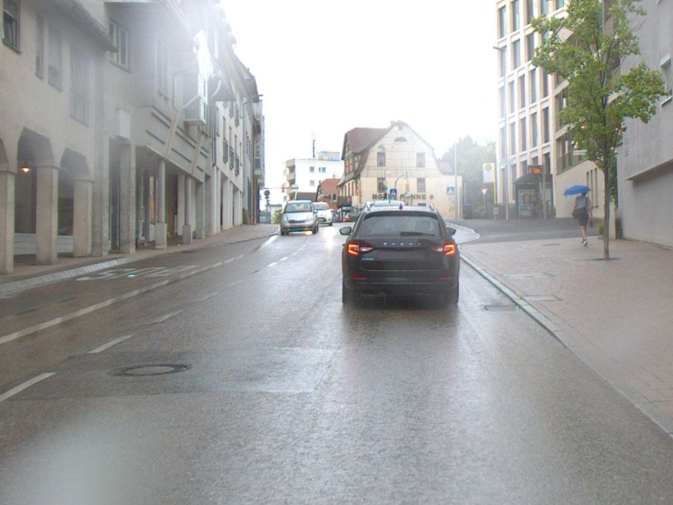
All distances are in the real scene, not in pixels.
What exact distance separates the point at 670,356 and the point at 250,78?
194 feet

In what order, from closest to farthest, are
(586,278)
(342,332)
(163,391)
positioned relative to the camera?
1. (163,391)
2. (342,332)
3. (586,278)

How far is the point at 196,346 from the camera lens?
1190cm

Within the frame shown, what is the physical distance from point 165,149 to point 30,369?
27.6 metres

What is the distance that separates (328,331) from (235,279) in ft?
31.4

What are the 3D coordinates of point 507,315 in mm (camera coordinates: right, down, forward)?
(2340, 829, 14254)

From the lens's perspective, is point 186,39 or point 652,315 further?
point 186,39

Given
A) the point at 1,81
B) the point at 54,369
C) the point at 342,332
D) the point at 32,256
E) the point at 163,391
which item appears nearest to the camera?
the point at 163,391

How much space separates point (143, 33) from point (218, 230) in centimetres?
1820

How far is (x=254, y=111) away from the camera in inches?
3146

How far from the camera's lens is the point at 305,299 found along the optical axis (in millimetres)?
17072

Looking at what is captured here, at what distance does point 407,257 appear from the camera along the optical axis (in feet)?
48.3

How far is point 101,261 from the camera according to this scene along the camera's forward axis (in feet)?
98.6

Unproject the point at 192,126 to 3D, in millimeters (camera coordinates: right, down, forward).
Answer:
(-5618, -4721, 41377)

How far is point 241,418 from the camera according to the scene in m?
7.68

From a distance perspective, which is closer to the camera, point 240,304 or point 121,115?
point 240,304

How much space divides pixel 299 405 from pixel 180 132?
32.1 metres

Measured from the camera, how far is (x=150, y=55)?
35.0 metres

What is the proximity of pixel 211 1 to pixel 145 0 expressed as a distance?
2108 cm

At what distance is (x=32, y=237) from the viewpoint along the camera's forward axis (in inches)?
1309

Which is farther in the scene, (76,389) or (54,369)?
(54,369)

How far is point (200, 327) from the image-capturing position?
13.9 m

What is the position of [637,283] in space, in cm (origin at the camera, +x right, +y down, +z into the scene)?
(535, 53, 1832)
